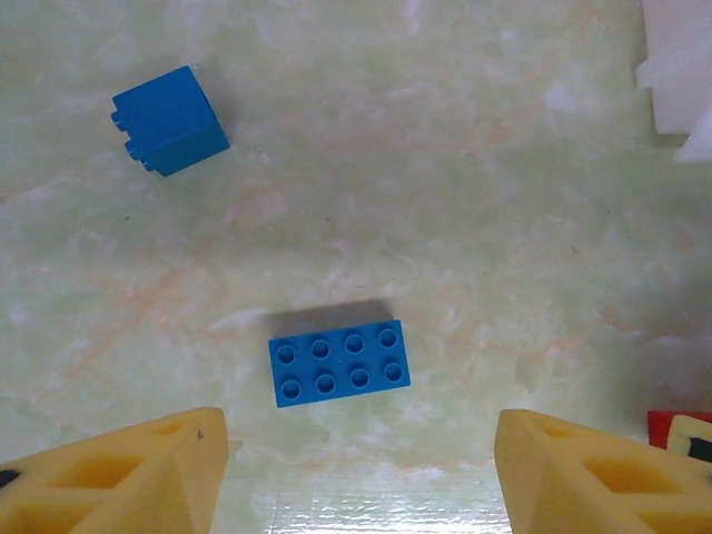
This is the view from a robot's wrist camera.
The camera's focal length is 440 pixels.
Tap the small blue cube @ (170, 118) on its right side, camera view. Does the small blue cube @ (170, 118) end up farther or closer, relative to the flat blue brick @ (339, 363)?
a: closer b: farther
b
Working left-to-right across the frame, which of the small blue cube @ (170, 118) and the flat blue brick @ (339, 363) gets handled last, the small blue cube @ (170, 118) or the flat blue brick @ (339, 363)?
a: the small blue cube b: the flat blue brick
b
